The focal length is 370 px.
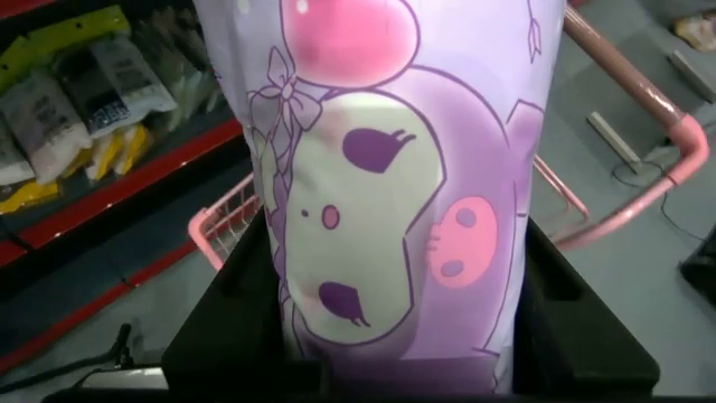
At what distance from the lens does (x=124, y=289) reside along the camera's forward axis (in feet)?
3.400

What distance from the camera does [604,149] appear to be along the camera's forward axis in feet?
5.381

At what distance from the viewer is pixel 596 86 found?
1721mm

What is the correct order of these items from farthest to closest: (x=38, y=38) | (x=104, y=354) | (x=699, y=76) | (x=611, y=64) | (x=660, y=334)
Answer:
(x=699, y=76)
(x=660, y=334)
(x=104, y=354)
(x=38, y=38)
(x=611, y=64)

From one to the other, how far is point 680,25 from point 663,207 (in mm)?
1128

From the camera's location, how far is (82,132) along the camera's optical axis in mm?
633

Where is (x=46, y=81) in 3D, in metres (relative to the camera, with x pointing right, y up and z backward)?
(-0.551, 0.217, -0.647)

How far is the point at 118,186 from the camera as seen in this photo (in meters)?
0.702

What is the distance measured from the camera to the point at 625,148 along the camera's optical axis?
63.34 inches

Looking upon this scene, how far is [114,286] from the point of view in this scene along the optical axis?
1.007 metres

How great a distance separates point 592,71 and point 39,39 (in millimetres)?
2035

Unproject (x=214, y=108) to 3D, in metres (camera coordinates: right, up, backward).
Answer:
(-0.292, 0.196, -0.752)

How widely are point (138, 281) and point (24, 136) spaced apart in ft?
1.737

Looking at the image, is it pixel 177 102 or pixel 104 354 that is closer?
pixel 177 102

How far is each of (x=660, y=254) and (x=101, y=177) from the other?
187.3cm

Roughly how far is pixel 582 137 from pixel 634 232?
46.1 centimetres

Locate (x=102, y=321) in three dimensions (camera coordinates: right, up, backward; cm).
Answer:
(-72.4, -33.9, -103.9)

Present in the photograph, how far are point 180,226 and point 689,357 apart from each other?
1.855 meters

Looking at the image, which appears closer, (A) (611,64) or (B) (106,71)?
(A) (611,64)

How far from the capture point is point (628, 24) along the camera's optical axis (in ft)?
6.229

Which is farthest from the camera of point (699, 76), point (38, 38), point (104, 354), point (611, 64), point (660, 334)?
point (699, 76)

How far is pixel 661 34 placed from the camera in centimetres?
193.7

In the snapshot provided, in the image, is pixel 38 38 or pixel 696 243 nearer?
pixel 38 38
